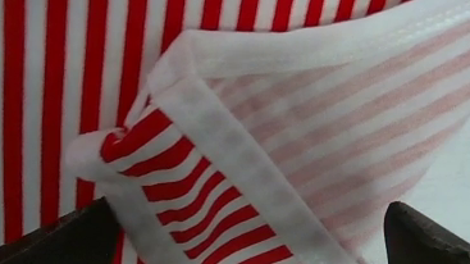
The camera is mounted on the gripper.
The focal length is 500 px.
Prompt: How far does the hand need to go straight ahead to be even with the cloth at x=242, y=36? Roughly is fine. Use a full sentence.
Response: For the fingertips to be even with the cloth at x=242, y=36, the arm must advance 3 cm.

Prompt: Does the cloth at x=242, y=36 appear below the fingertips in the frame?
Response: No.

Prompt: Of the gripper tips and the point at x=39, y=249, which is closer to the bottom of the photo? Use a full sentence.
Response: The point at x=39, y=249 is closer to the bottom edge than the gripper tips.

